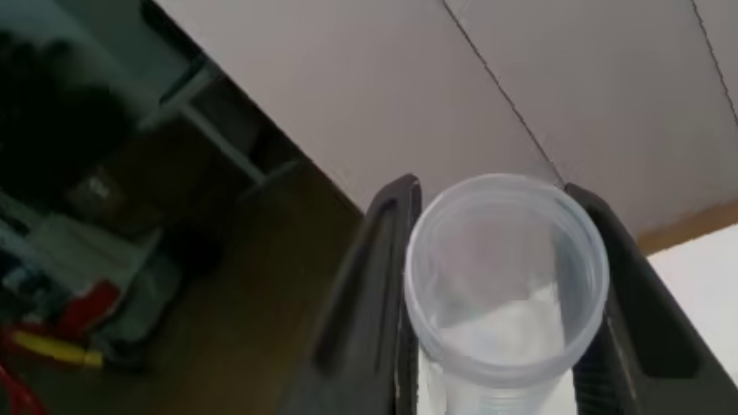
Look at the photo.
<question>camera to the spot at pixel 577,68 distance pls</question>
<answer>~1.12 m</answer>
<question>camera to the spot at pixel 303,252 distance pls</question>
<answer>~2.70 m</answer>
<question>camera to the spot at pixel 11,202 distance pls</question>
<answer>~3.49 m</answer>
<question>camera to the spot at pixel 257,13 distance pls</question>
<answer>~1.04 m</answer>
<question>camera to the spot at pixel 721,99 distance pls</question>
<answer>~1.12 m</answer>
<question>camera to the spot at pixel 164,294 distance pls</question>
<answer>~3.33 m</answer>
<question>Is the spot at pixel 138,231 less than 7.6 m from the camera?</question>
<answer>Yes</answer>
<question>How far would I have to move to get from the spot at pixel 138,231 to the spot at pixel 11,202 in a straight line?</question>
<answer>~0.69 m</answer>
